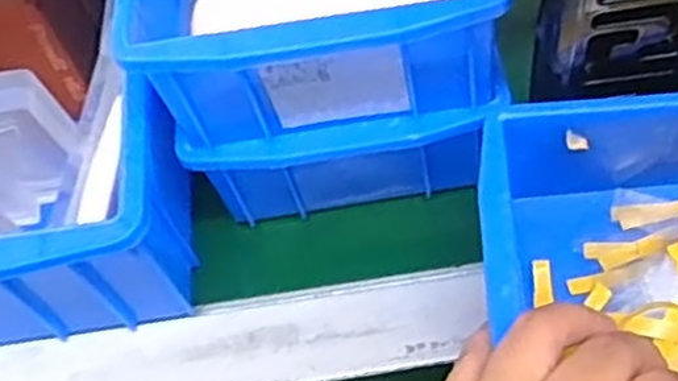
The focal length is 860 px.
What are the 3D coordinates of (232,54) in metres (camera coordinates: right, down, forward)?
(-0.033, -0.044, 0.293)

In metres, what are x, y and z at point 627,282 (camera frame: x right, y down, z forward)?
(0.117, 0.037, 0.336)

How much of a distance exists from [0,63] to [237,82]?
13.9 centimetres

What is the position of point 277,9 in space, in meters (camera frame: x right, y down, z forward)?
(-0.022, -0.068, 0.338)

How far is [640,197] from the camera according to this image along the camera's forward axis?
1.175 feet

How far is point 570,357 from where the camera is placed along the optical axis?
25.4cm

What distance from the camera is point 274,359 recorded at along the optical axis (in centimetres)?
35.9

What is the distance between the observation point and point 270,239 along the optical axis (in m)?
0.396

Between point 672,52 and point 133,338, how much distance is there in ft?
0.807

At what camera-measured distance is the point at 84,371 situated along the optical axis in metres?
0.370

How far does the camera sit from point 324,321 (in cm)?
36.4

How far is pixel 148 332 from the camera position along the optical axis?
374 mm

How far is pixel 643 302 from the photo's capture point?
330mm

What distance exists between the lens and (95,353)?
373mm
